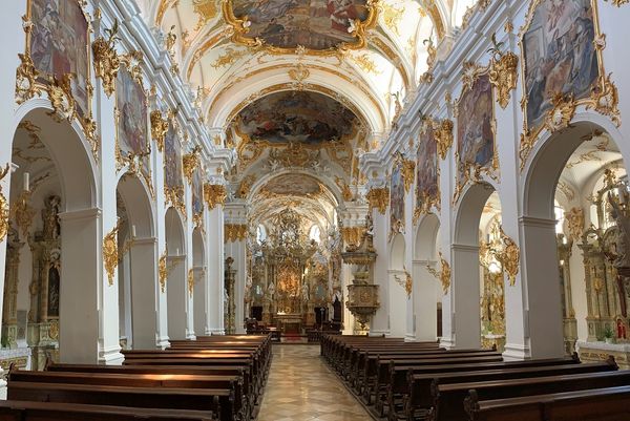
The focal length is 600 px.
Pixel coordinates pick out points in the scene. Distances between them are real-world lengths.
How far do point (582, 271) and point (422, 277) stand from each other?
17.3ft

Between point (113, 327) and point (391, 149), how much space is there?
1253 cm

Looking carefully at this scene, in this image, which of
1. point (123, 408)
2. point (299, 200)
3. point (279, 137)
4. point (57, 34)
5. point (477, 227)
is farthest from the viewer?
point (299, 200)

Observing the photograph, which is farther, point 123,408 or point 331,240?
point 331,240

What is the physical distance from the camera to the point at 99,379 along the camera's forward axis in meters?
6.84

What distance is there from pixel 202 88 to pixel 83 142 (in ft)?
38.0

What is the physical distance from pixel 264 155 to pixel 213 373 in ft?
75.9

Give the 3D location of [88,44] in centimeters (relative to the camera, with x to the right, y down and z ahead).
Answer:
(-360, -264, 956)

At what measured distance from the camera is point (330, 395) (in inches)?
492

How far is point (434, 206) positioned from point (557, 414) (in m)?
9.94

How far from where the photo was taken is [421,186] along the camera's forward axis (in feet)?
53.3

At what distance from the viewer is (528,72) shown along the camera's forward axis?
33.0 feet

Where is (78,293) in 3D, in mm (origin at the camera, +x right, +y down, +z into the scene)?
(-3656, 1281, 9281)

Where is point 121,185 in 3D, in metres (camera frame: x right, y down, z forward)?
(-3.82, -0.50, 11.86)

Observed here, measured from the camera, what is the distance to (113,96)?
1044 centimetres

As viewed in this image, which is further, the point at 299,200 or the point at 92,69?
the point at 299,200

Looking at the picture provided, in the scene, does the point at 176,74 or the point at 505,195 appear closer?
the point at 505,195

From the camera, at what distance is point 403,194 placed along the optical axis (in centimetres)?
1864

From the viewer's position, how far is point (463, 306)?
1340cm

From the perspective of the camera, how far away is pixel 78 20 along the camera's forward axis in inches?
359

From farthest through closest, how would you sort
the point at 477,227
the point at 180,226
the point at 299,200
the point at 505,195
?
1. the point at 299,200
2. the point at 180,226
3. the point at 477,227
4. the point at 505,195

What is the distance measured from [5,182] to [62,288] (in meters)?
3.24

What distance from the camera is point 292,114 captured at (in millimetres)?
26188
